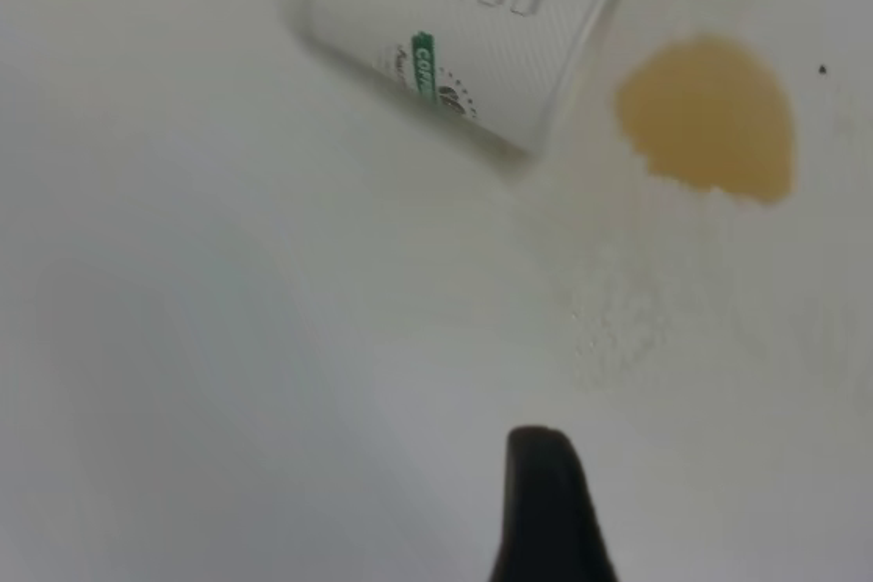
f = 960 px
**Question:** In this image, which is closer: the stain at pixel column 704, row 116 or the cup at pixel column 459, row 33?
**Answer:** The cup.

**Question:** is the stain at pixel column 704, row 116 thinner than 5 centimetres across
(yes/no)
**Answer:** No.

